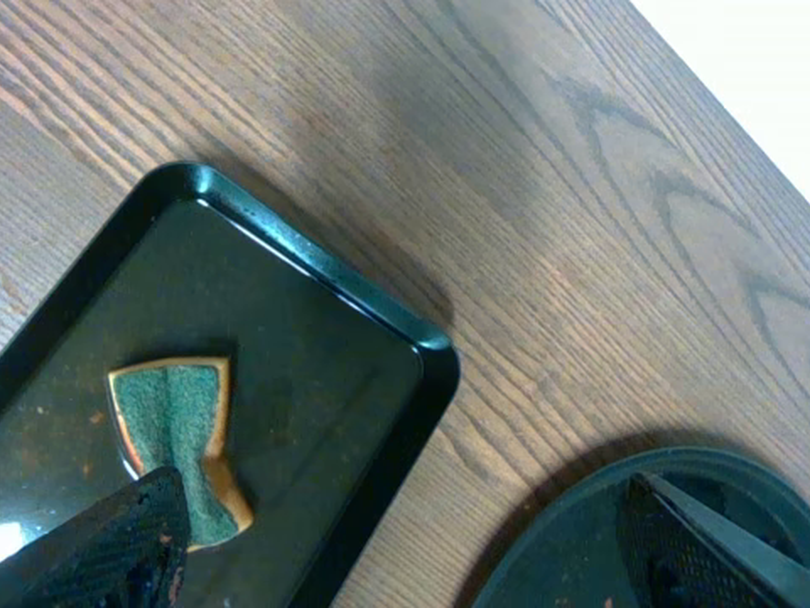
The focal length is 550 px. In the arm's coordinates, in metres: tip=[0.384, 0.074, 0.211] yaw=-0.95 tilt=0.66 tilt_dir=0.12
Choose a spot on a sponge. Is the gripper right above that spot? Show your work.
Sponge: pixel (169, 390)
Where the gripper would land: (261, 406)
Gap right in the picture ≈ -0.045 m
Gap up in the picture ≈ 0.010 m
Picture right, in the arm's axes = (cos(yaw), sin(yaw)) = (cos(-0.95), sin(-0.95)) = (0.582, -0.813)
Picture up, in the arm's axes = (-sin(yaw), cos(yaw)) = (0.813, 0.582)
Move = gap right · picture right + gap up · picture up = -0.045 · (0.582, -0.813) + 0.010 · (0.813, 0.582) = (-0.018, 0.042) m
New position = tip + move = (0.384, 0.074) + (-0.018, 0.042) = (0.366, 0.116) m
Length of the move = √((-0.018)² + 0.042²) = 0.046 m
Lined up (within 0.02 m)? 0.046 ≥ 0.02, so no
